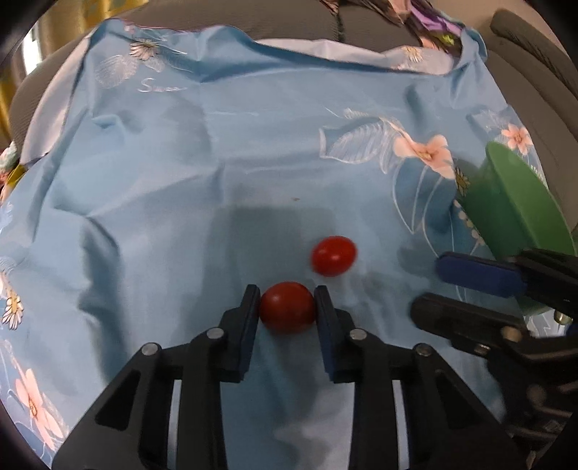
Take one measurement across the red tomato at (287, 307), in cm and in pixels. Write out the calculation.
Real span ≈ 2.7 cm
Edge pixels: (287, 281), (287, 333)
Span in the image = 333 - 281 = 52 px
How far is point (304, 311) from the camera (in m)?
0.104
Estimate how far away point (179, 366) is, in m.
0.062
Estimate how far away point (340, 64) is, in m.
0.352
